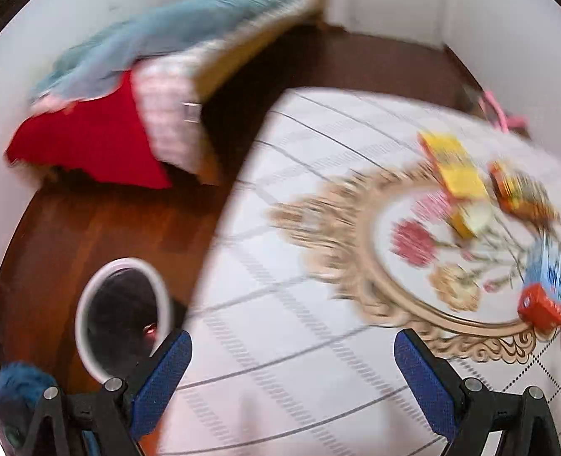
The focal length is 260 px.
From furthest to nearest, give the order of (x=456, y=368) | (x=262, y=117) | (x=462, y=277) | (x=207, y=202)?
(x=262, y=117) → (x=207, y=202) → (x=462, y=277) → (x=456, y=368)

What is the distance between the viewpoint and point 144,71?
507mm

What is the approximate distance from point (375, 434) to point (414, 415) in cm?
3.3

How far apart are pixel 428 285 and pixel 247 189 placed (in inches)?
7.90

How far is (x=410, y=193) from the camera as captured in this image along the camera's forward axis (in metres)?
0.240

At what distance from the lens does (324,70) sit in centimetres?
132.1

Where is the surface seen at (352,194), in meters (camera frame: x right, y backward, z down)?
(0.071, -0.246, -0.034)

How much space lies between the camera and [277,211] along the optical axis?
24.7 cm

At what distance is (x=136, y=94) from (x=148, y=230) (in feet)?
1.577

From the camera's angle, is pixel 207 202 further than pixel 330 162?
Yes

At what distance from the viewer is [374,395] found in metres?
0.150

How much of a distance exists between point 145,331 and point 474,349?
2.266ft

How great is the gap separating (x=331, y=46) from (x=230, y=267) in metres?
2.026

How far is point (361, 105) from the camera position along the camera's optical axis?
1.093 feet

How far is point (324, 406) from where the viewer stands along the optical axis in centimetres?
15.1

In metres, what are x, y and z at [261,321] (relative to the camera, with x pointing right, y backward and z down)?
(-0.016, -0.193, 0.074)

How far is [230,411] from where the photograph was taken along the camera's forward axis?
0.513 feet

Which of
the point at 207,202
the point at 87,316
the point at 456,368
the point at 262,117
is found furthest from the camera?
the point at 262,117

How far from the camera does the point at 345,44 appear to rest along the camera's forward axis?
5.266ft

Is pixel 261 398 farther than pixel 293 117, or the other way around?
pixel 293 117

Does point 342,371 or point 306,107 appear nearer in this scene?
point 342,371

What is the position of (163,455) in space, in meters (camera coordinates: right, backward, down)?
(-0.107, -0.138, 0.192)

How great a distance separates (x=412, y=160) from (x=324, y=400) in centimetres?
26.4
